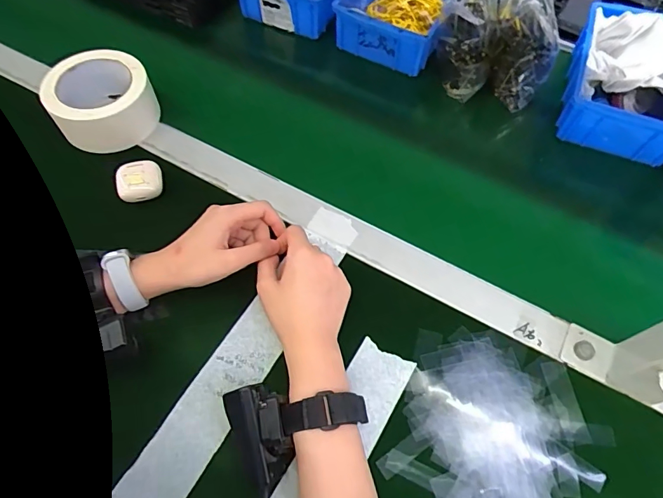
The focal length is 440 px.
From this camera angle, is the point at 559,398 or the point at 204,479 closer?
the point at 204,479

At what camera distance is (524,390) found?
1.291ft

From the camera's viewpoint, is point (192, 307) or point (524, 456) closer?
point (524, 456)

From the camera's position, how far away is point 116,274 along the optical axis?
0.383m

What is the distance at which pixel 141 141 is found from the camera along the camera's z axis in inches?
20.30

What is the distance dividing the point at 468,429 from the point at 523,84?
0.420 m

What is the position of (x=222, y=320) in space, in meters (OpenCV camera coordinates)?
(-0.104, 0.068, 0.422)

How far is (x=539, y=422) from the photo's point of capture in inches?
14.92

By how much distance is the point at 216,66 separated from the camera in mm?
693

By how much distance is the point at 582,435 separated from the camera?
14.79 inches

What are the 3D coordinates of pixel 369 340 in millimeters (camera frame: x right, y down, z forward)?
(35, 86, 412)

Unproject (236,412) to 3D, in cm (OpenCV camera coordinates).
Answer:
(-7.3, 12.5, 33.7)

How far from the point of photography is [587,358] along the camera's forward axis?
40.6cm

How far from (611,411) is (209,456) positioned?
347 mm

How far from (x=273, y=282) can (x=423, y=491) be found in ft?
0.692

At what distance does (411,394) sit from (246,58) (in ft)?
1.759

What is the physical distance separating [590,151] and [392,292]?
347 mm

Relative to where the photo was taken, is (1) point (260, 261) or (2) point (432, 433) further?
(1) point (260, 261)

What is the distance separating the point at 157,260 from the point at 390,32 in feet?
1.324

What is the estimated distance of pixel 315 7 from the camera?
581 mm

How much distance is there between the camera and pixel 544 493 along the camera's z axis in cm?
35.4
